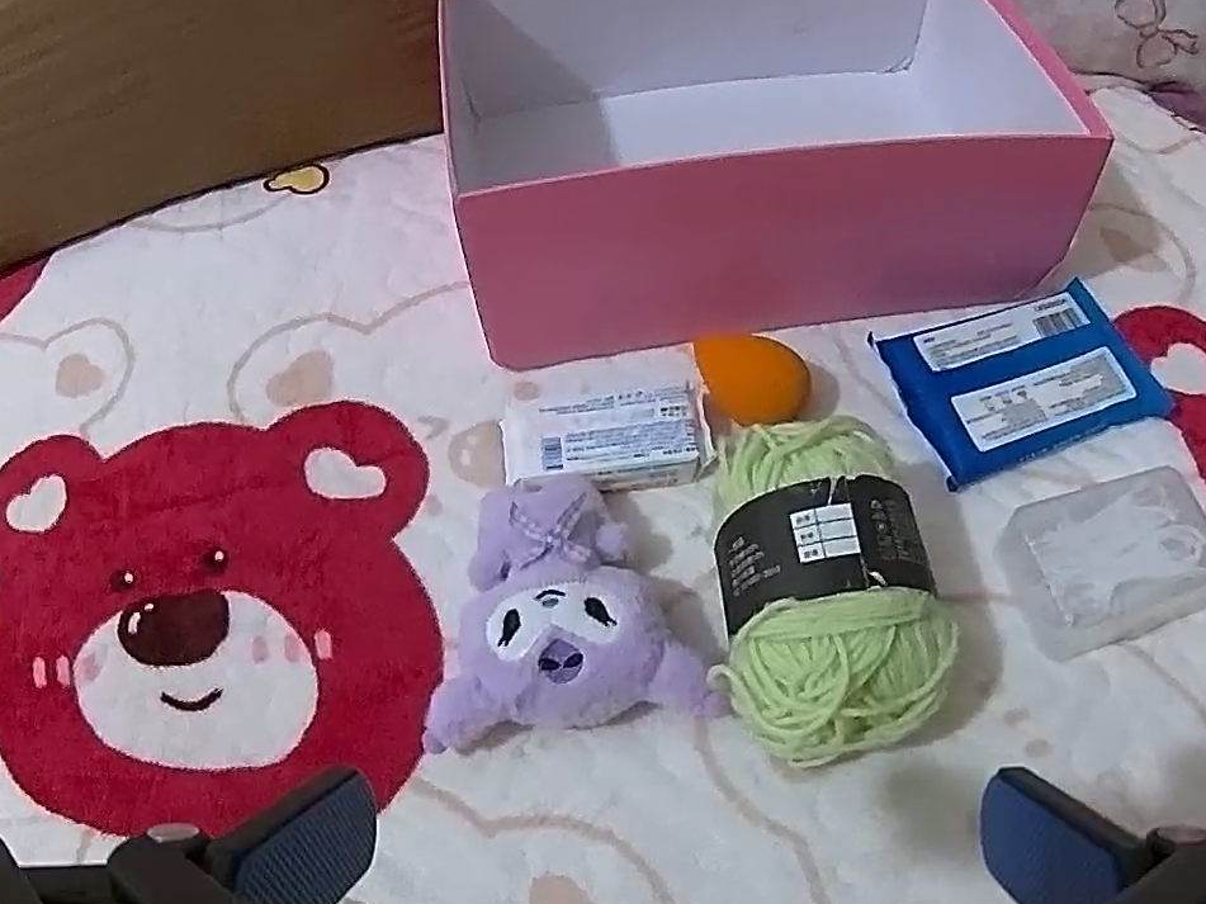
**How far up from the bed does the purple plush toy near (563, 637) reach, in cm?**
3 cm

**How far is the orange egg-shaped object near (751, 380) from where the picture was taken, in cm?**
39 cm

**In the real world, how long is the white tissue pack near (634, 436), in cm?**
9 cm

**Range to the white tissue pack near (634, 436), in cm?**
39 cm

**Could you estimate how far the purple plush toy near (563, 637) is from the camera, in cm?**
33 cm

